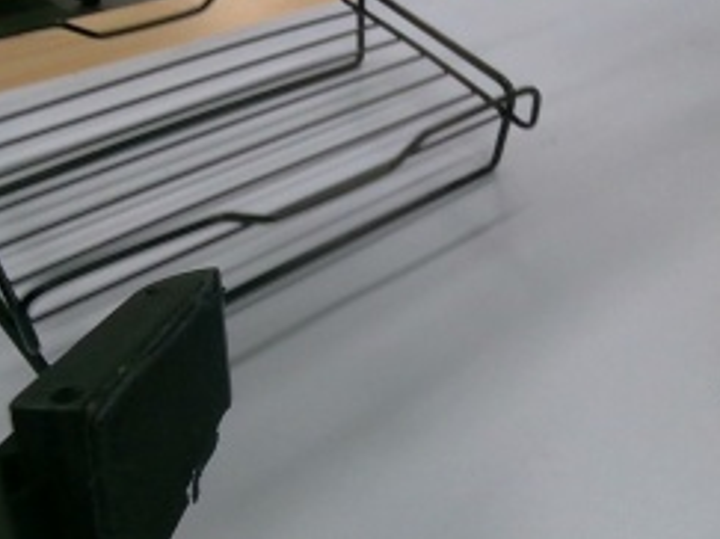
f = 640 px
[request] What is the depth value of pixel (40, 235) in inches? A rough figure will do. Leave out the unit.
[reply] 10
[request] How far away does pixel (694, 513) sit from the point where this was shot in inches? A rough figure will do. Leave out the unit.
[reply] 7
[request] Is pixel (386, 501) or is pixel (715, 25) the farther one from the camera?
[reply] pixel (715, 25)
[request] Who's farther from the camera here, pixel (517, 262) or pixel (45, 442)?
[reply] pixel (517, 262)
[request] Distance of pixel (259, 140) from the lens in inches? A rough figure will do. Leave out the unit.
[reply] 12
